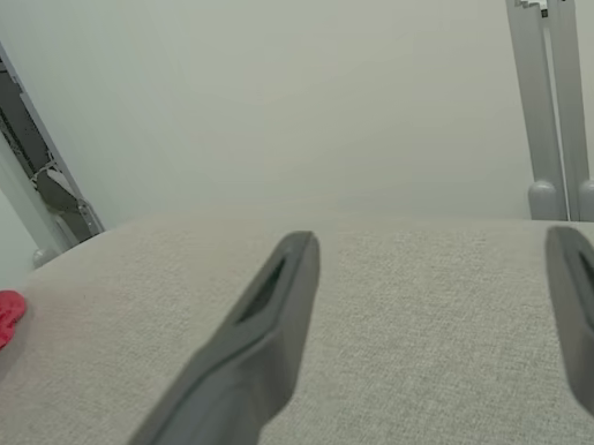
larger camera distance the spot at pixel column 584, row 172 or the spot at pixel column 529, row 362	spot at pixel column 584, row 172
farther of the spot at pixel column 405, row 288 and the spot at pixel column 564, row 31	spot at pixel column 564, row 31
viewer distance to the spot at pixel column 317, row 52 (inches)	32.1
viewer distance to the spot at pixel column 197, row 53 (inches)	37.2
the spot at pixel column 580, row 271 range from camera (inches)	3.6
the spot at pixel column 405, row 288 ↔ the spot at pixel column 580, row 271 distance (inches)	11.4
